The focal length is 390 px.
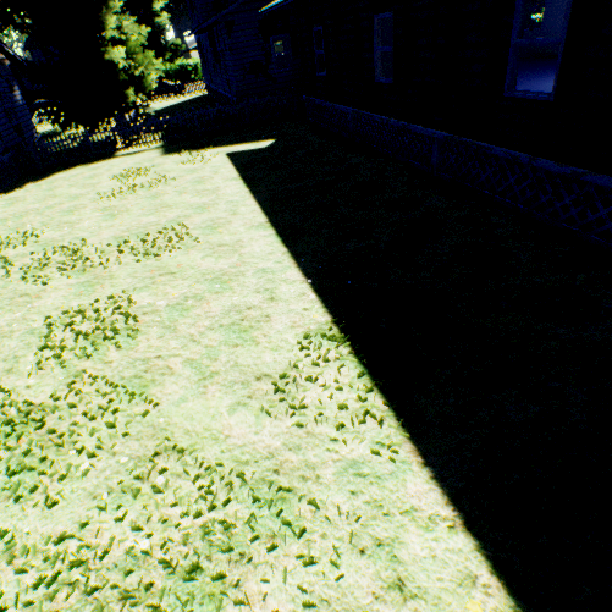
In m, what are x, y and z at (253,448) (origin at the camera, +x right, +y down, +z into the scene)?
(-0.56, 1.44, 4.07)

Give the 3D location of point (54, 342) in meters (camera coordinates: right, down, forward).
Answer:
(-3.98, 0.57, 5.89)

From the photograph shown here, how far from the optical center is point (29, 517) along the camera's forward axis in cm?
368

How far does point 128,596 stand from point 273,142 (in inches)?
584

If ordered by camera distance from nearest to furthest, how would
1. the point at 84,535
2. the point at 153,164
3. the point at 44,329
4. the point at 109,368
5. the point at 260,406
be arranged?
1. the point at 84,535
2. the point at 260,406
3. the point at 109,368
4. the point at 44,329
5. the point at 153,164

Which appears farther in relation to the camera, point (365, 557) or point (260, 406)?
point (260, 406)

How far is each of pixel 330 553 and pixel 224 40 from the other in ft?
71.9

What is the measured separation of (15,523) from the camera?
364cm

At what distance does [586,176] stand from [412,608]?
6045 millimetres

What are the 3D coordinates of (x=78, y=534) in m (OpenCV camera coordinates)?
(-2.07, 2.05, 3.52)

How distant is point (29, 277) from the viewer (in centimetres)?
784

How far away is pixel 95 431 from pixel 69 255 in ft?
18.6

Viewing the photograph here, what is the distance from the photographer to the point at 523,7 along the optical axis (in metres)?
6.23

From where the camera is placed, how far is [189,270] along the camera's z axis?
728 centimetres

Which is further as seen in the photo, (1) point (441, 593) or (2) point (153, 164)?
(2) point (153, 164)

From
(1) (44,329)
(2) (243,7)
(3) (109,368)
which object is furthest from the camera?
(2) (243,7)

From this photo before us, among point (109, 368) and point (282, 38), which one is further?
point (282, 38)

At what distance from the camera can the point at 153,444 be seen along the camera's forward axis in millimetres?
4216

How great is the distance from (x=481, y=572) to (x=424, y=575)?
407mm

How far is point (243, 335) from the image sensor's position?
5543mm

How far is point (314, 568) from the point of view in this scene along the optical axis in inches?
125

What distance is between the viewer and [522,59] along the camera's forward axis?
17.0 meters

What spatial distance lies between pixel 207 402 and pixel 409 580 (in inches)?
103
